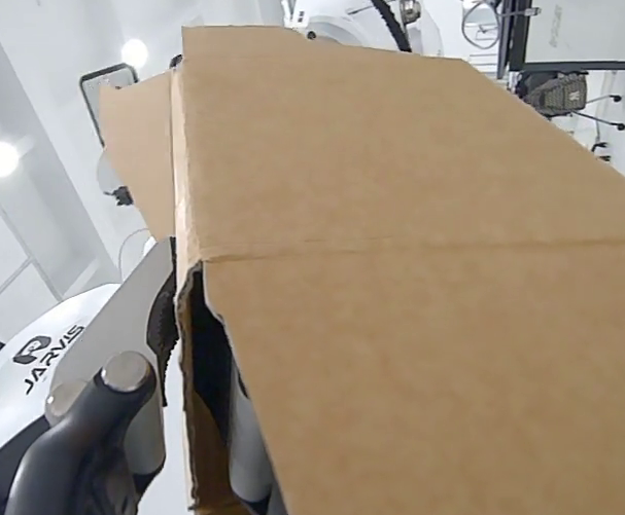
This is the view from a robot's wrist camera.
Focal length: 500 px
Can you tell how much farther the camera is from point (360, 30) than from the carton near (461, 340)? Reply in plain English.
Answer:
Taking the carton near (461, 340) as the reference, point (360, 30) is farther away by 23.7 cm.
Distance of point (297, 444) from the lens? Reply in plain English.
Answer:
From the lens, point (297, 444) is about 6.7 cm away.
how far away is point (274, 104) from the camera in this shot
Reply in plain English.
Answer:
The distance between the lens and point (274, 104) is 12.9 cm.
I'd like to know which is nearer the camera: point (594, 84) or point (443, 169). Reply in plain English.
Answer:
When point (594, 84) and point (443, 169) are compared by distance to the camera, the closer is point (443, 169).
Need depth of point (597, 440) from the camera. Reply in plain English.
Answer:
The picture puts point (597, 440) at a depth of 7.5 cm.
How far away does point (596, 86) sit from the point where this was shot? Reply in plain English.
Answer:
The range from the camera to point (596, 86) is 308.7 cm.
